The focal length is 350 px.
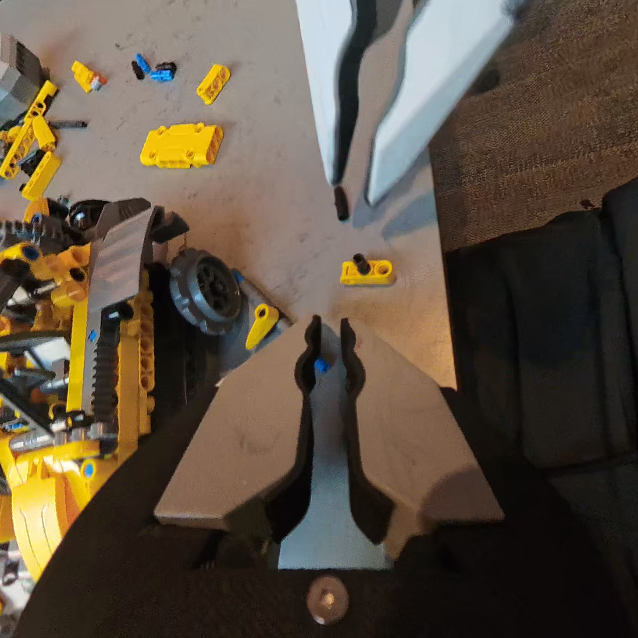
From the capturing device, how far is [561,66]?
87.8cm

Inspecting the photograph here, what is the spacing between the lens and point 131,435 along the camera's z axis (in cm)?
13.0

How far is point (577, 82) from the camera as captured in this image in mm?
850

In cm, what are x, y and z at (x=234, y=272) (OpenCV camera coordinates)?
(-4.3, -2.2, 18.4)

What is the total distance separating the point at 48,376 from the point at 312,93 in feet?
0.464

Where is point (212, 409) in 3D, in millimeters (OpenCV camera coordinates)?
(-26, 23, 87)

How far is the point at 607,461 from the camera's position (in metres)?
0.177

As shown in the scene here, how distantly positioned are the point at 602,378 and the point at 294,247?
188mm

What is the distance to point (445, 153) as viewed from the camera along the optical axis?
0.933m

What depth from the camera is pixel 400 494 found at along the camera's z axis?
0.211 ft

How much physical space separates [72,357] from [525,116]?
1.063m

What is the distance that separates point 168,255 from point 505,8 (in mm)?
185

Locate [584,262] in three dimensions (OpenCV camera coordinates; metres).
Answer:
(0.169, -0.034, 0.223)

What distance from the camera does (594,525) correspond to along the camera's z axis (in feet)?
0.587

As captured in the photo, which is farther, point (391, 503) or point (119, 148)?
point (119, 148)

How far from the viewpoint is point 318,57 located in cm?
12.3

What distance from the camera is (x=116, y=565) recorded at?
0.054 meters

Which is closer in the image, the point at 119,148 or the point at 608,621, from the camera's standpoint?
the point at 608,621

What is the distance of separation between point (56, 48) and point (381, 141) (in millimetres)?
388

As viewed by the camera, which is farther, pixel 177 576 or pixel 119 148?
pixel 119 148

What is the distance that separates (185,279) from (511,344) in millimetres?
204
